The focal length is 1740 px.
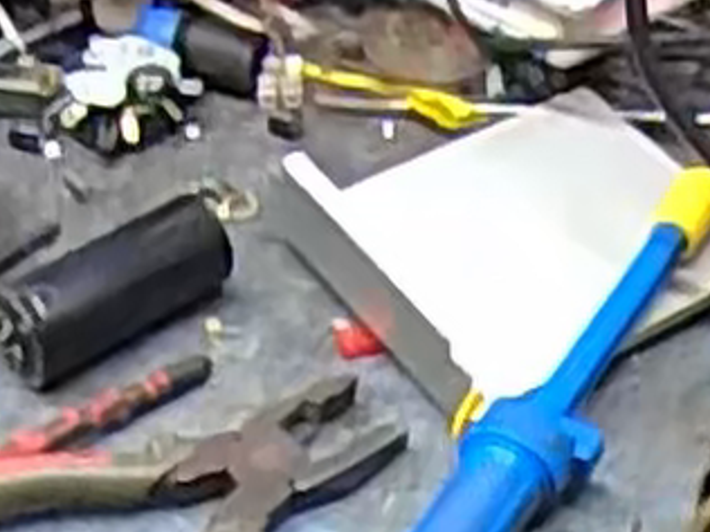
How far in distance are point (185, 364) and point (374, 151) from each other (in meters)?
0.157

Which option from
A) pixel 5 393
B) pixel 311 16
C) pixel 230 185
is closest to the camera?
pixel 5 393

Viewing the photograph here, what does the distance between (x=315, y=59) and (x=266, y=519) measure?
268mm

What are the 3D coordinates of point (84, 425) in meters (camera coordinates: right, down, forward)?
(-0.090, 0.053, 0.578)

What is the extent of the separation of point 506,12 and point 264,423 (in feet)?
0.769

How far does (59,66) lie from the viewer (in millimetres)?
724

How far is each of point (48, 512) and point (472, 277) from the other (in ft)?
0.708

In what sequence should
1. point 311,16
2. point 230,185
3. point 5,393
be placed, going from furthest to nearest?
point 311,16
point 230,185
point 5,393

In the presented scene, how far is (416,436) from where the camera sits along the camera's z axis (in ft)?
1.922

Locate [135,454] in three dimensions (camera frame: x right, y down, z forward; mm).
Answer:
(-70, 60, 556)

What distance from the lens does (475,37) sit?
73.0 cm

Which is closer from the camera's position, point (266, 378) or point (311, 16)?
point (266, 378)

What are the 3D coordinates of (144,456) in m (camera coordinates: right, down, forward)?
(-0.067, 0.061, 0.555)

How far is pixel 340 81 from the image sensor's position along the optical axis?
74.2cm

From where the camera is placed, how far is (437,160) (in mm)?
713

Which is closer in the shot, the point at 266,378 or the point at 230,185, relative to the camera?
the point at 266,378

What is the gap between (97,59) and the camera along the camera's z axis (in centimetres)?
72.1

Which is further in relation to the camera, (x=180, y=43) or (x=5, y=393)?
(x=180, y=43)

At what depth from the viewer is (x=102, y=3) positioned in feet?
2.394

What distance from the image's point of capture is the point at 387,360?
2.020ft

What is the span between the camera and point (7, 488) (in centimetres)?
54.4

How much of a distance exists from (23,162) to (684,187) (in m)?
0.262

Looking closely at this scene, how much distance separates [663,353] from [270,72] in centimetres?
21.7
